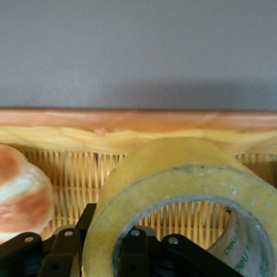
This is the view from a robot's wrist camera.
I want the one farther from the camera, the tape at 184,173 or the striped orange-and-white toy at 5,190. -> the striped orange-and-white toy
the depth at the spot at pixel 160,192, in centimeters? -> 9.6 centimeters
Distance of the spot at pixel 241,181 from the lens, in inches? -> 3.7 inches
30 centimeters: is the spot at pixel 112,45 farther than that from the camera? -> no
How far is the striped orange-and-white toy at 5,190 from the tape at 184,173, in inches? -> 5.1 inches
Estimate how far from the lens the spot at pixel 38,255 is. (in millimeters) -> 104 millimeters
